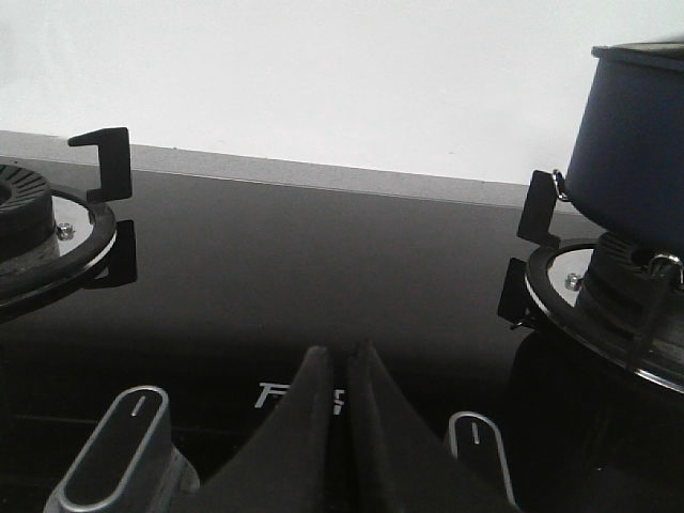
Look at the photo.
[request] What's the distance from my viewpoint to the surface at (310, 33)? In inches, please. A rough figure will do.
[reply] The distance from the camera to the surface at (310, 33) is 20 in.
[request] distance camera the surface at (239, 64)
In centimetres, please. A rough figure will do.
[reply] The estimated depth of the surface at (239, 64) from the camera is 53 cm.
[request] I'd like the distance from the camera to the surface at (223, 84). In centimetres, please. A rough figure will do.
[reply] In this image, the depth of the surface at (223, 84) is roughly 53 cm.
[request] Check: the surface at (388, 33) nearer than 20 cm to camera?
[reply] no
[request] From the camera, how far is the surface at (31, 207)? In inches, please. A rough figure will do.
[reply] Measured from the camera, the surface at (31, 207) is 12 in away.
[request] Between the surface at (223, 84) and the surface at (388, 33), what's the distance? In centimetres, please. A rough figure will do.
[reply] As the crow flies, the surface at (223, 84) to the surface at (388, 33) is 17 cm.
